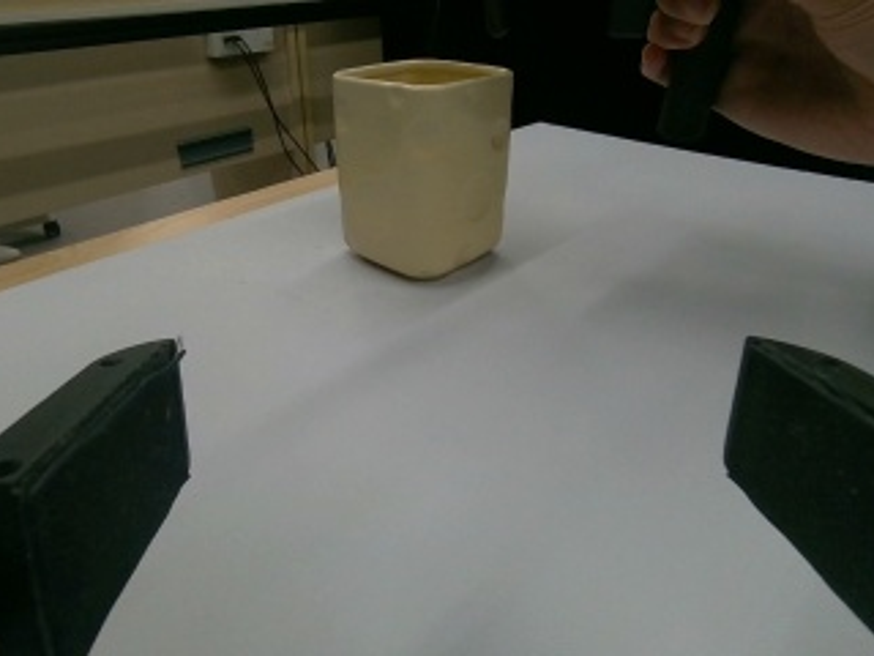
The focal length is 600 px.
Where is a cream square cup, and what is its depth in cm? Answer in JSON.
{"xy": [421, 162], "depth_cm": 30.6}
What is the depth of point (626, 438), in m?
0.234
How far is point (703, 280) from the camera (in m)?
0.345
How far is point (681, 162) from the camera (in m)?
0.536
